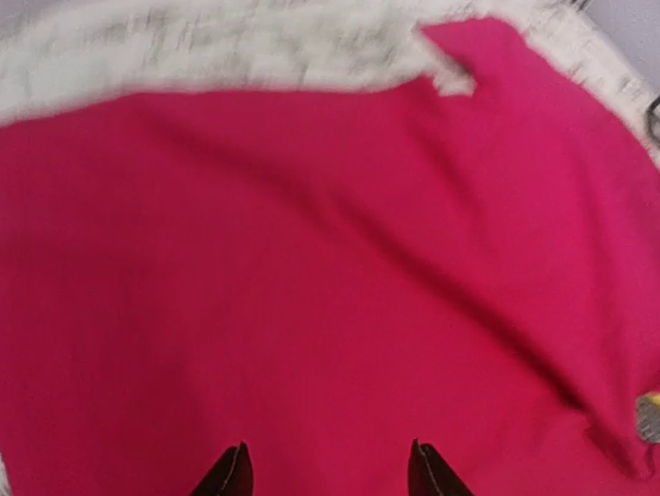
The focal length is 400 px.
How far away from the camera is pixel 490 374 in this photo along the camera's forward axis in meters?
0.210

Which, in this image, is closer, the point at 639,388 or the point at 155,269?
the point at 155,269

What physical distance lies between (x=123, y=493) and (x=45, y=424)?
0.168 feet

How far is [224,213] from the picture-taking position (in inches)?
8.64

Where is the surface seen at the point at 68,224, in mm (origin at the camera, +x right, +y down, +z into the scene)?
(-149, -14, 196)

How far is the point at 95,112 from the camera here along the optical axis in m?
0.234

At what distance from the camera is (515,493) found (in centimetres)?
18.1

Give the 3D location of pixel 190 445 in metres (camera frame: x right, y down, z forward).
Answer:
(-0.065, 0.091, 0.163)

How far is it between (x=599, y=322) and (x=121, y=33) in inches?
17.40

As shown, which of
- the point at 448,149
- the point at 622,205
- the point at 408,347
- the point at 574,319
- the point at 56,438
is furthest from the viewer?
the point at 622,205

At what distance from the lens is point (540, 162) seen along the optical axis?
30.5 cm

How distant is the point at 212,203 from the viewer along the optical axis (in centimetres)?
22.1

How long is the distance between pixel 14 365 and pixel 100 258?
2.98 inches

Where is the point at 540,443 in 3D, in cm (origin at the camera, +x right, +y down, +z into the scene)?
(12.5, 11.4, 19.6)

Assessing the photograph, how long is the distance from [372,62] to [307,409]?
0.903ft

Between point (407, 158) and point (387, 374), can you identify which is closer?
point (387, 374)

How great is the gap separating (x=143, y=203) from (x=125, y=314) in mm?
65

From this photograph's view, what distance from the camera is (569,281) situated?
254mm

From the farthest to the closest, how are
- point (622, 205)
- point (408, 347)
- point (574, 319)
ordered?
point (622, 205) → point (574, 319) → point (408, 347)

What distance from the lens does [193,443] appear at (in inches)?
6.46

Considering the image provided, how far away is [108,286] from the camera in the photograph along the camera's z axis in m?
0.187

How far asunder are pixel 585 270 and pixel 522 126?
0.141 metres
